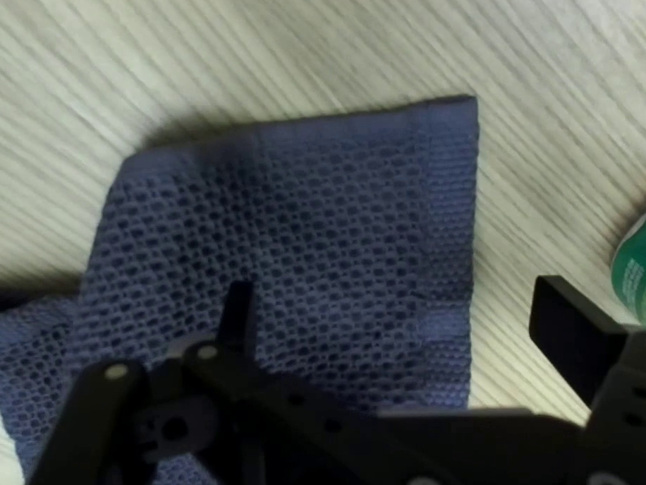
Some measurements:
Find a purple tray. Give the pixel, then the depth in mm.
not found

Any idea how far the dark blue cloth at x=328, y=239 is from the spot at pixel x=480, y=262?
about 60 millimetres

